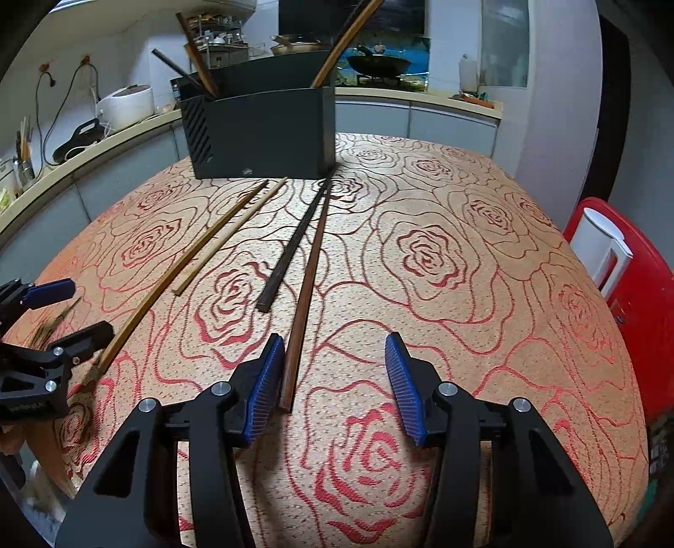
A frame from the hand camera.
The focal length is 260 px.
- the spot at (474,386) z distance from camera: 11 cm
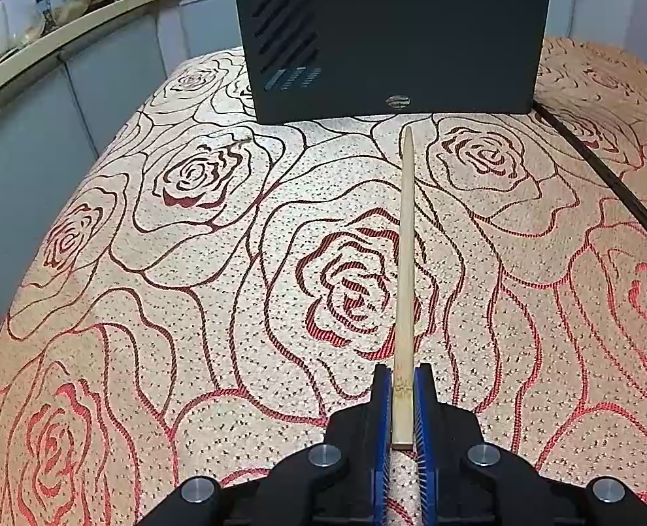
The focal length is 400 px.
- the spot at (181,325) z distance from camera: 16 cm
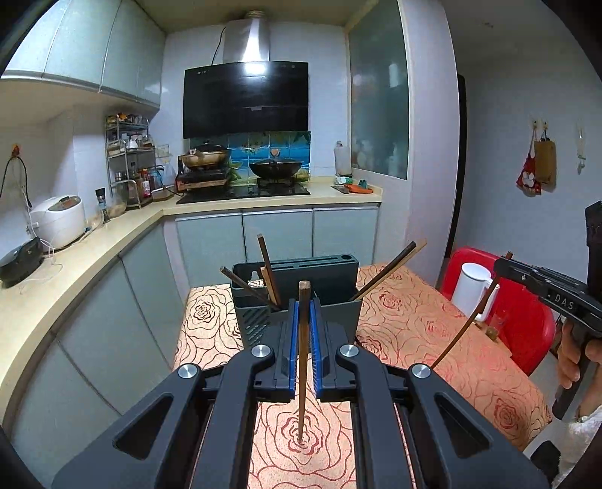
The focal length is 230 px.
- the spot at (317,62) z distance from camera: 129 cm
